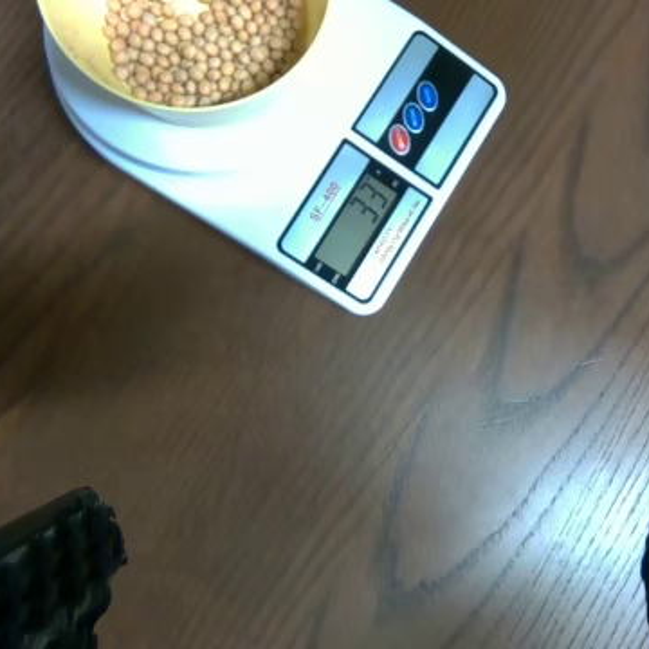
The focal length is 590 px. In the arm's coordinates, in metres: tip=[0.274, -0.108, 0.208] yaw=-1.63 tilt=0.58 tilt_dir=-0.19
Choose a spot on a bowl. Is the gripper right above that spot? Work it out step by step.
Bowl: pixel (87, 36)
Spot straight below the gripper: (347, 438)
Error right in the picture ≈ -0.120 m
Error up in the picture ≈ 0.177 m
Picture right, in the arm's axes = (cos(yaw), sin(yaw)) = (cos(-1.63), sin(-1.63)) = (-0.059, -0.998)
Picture up, in the arm's axes = (-sin(yaw), cos(yaw)) = (0.998, -0.059)
Move = error right × picture right + error up × picture up = -0.120 × (-0.059, -0.998) + 0.177 × (0.998, -0.059) = (0.184, 0.109) m
Goal = tip + move = (0.274, -0.108) + (0.184, 0.109) = (0.458, 0.001) m
Distance to move = √(0.184² + 0.109²) = 0.214 m
Lined up (within 0.02 m)? 0.214 ≥ 0.02, so no
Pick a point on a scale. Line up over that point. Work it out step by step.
Scale: pixel (319, 179)
Spot straight below the gripper: (347, 438)
Error right in the picture ≈ -0.018 m
Error up in the picture ≈ 0.131 m
Picture right, in the arm's axes = (cos(yaw), sin(yaw)) = (cos(-1.63), sin(-1.63)) = (-0.059, -0.998)
Picture up, in the arm's axes = (-sin(yaw), cos(yaw)) = (0.998, -0.059)
Move = error right × picture right + error up × picture up = -0.018 × (-0.059, -0.998) + 0.131 × (0.998, -0.059) = (0.132, 0.010) m
Goal = tip + move = (0.274, -0.108) + (0.132, 0.010) = (0.406, -0.098) m
Distance to move = √(0.132² + 0.010²) = 0.132 m
Lined up to begin with (within 0.02 m)? 0.132 ≥ 0.02, so no
